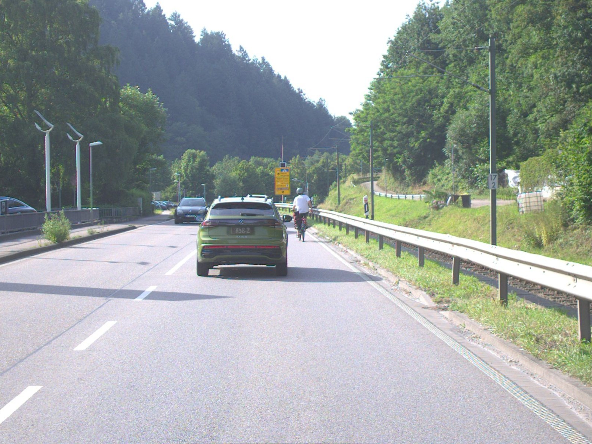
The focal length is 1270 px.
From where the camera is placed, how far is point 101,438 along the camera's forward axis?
7.93 m

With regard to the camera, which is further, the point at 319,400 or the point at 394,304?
the point at 394,304

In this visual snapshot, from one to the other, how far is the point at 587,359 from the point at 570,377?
0.80ft

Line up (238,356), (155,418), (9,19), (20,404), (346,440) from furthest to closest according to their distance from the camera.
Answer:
(9,19) > (238,356) > (20,404) > (155,418) > (346,440)

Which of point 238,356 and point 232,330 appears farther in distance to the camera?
point 232,330

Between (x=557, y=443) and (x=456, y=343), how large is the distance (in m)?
5.17

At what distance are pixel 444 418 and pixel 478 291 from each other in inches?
388

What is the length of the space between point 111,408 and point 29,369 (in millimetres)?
2337

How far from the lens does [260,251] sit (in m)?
22.7

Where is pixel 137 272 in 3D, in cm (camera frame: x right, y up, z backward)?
(-308, -98, -2463)

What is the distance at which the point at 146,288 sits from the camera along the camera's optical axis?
808 inches

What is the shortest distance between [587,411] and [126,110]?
236 ft

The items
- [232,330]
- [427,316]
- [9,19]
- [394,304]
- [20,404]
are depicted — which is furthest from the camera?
[9,19]

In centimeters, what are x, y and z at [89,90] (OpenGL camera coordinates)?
(-1236, 783, -7570)

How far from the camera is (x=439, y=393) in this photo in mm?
9693

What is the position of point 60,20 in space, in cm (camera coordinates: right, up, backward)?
(-1397, 1188, -7495)

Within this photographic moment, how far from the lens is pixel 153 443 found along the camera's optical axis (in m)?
7.79

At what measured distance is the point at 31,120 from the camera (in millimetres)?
73421

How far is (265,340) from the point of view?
1327 cm

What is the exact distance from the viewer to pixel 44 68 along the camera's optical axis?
239 feet

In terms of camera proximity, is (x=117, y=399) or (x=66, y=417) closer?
(x=66, y=417)

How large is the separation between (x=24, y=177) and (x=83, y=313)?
6083cm

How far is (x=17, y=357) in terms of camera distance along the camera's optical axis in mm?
11866
